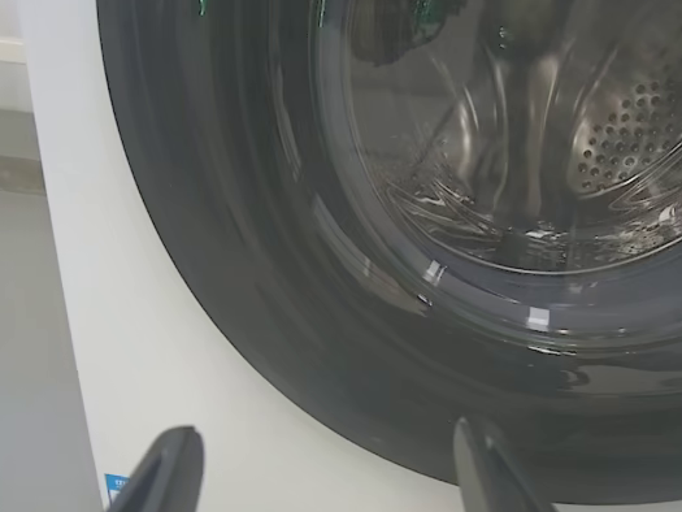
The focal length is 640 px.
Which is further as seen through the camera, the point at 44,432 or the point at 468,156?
the point at 44,432

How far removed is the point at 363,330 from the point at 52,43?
0.677ft

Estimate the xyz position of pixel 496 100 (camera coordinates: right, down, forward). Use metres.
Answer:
(0.080, -0.079, 0.339)

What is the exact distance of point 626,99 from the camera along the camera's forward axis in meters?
0.330

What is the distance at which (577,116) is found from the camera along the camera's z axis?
1.106ft

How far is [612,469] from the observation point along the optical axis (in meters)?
0.352

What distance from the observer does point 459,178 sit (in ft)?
1.171

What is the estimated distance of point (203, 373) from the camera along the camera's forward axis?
39.8 centimetres

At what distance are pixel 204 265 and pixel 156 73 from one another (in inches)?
3.71

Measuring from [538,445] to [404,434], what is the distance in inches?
3.01

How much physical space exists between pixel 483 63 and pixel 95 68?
188mm

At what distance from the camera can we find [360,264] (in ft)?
1.151

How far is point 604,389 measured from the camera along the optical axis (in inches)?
13.73

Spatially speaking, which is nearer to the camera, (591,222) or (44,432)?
(591,222)

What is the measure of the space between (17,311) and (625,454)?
764 millimetres

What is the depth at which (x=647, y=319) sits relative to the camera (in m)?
0.358

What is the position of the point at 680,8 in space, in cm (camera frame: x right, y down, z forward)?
(15.6, -11.4, 30.4)

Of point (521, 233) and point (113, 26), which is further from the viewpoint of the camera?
point (521, 233)

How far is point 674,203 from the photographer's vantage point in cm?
35.0

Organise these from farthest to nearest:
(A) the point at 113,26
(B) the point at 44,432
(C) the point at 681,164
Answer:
(B) the point at 44,432, (C) the point at 681,164, (A) the point at 113,26

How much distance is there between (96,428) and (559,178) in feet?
1.103

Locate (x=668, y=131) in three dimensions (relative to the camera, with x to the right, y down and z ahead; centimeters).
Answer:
(16.8, -6.3, 33.4)

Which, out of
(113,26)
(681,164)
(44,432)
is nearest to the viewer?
(113,26)
